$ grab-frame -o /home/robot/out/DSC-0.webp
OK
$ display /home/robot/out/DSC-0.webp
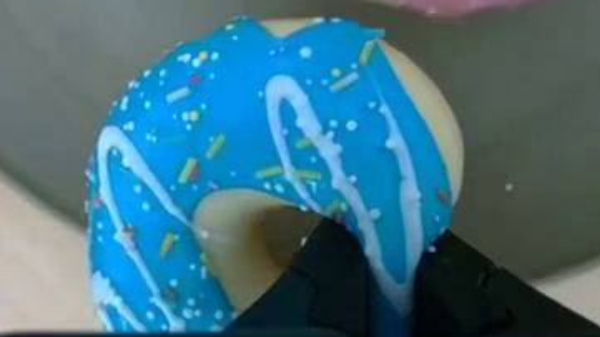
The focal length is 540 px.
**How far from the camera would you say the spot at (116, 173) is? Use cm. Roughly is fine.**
10 centimetres.

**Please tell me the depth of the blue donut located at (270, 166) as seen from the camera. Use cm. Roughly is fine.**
9 centimetres.

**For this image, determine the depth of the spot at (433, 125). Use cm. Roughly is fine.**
8 centimetres.

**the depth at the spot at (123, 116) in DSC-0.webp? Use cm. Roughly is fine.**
10 centimetres.

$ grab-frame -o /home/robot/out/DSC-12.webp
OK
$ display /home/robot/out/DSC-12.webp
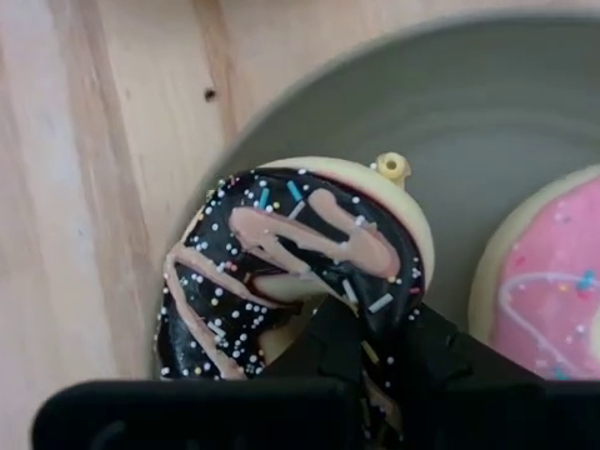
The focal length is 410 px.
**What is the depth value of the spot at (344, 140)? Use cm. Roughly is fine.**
13 centimetres.

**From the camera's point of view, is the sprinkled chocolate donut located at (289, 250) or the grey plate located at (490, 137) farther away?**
The grey plate.

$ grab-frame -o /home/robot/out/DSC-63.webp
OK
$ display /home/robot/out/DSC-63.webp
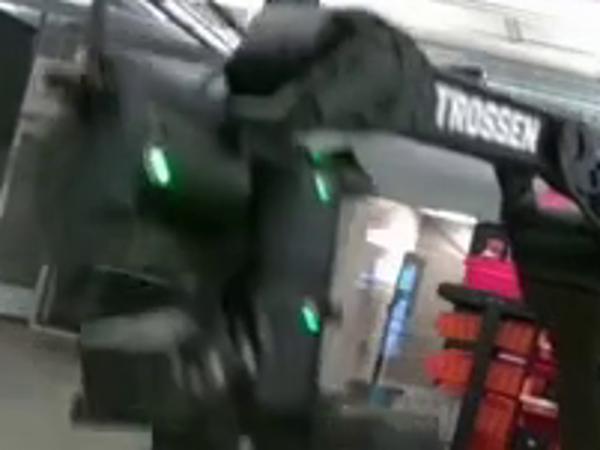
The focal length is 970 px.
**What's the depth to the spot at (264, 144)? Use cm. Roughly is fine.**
42 centimetres.

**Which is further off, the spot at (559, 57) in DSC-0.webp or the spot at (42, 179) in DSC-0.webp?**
The spot at (42, 179) in DSC-0.webp.

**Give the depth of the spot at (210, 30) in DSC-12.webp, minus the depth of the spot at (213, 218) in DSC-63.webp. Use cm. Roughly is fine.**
-27 centimetres.

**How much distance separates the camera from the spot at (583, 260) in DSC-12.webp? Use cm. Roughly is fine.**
8 centimetres.

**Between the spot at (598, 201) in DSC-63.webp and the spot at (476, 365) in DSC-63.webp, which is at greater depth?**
The spot at (476, 365) in DSC-63.webp.

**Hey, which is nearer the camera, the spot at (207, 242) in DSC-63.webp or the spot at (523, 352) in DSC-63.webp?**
The spot at (207, 242) in DSC-63.webp.

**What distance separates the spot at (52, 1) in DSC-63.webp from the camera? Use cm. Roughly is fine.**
479 centimetres.

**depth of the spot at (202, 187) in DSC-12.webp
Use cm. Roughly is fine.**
14 centimetres.

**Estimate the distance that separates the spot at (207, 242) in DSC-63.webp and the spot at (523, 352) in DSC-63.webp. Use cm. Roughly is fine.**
204 centimetres.

